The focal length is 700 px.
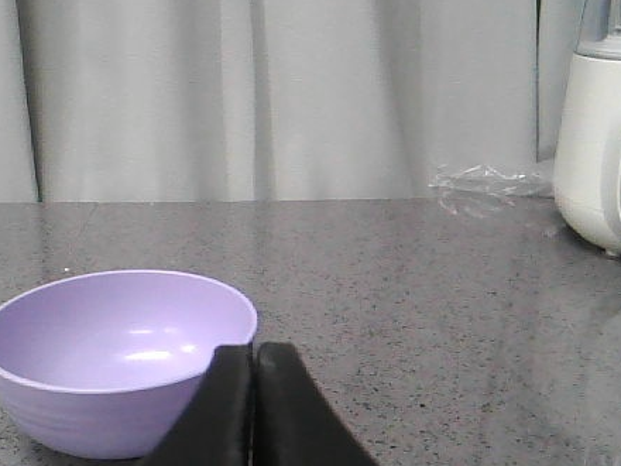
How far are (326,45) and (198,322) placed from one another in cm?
44.6

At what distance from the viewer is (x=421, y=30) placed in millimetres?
781

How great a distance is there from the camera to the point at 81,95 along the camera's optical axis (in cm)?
73.7

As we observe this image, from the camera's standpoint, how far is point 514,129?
2.656 feet

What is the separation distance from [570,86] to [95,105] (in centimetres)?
47.0

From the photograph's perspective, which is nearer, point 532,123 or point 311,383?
point 311,383

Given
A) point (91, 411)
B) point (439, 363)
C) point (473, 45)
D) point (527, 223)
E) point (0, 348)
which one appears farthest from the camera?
point (473, 45)

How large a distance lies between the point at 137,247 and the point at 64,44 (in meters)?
0.261

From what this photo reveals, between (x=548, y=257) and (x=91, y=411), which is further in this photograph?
(x=548, y=257)

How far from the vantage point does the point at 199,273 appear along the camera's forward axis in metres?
0.560

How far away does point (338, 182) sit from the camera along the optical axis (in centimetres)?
79.6

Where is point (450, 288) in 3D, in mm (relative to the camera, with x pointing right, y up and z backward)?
(107, -43, -550)

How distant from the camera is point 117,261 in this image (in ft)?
1.902

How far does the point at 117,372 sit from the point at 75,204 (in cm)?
41.0

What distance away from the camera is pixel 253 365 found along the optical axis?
0.107 meters

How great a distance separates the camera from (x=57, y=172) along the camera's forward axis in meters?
0.752

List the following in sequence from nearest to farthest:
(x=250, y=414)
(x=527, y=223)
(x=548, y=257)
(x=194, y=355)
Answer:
(x=250, y=414)
(x=194, y=355)
(x=548, y=257)
(x=527, y=223)

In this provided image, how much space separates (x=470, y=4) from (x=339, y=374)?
1.661ft

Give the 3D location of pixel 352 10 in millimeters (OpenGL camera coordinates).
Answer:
(43, 231, -734)

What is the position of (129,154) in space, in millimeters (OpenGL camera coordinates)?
(-198, 86, -757)

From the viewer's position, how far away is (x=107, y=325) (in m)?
0.388

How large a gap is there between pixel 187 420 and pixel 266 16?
70.3 centimetres

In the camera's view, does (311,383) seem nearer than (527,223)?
Yes
